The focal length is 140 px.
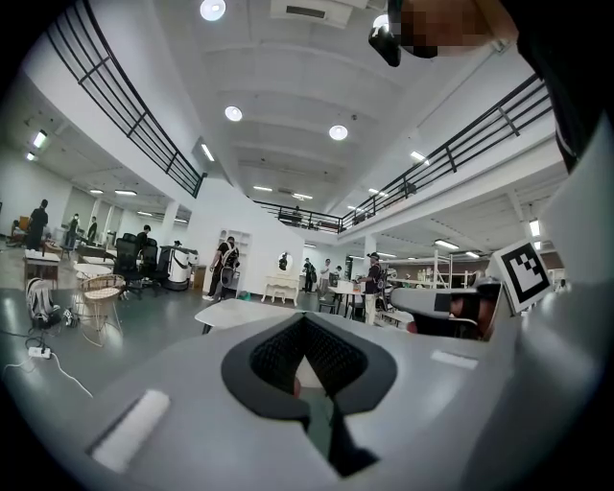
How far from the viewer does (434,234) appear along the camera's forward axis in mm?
3251

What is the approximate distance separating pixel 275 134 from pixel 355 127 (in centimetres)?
278.2

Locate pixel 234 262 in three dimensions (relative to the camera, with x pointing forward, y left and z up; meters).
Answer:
(3.068, 1.518, -0.443)

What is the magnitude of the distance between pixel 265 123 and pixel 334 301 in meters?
5.894

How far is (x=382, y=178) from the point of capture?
5.080m

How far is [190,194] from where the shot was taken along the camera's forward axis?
3.728m

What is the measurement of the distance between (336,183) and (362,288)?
5196 mm

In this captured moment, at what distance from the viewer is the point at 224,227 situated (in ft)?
13.382

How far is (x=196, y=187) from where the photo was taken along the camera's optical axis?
157.27 inches

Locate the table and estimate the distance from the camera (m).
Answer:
[230, 310], 1.033 m

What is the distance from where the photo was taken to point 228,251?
2968 mm

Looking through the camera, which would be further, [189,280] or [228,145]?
[228,145]

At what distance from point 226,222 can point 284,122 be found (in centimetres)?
384.7

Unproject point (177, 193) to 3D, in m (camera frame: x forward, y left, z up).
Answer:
(3.136, 3.455, 1.376)

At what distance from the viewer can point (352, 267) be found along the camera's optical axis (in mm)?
6164

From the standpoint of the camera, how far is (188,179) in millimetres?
3454

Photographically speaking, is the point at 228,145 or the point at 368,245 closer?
the point at 368,245

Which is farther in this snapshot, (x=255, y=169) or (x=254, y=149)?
(x=255, y=169)
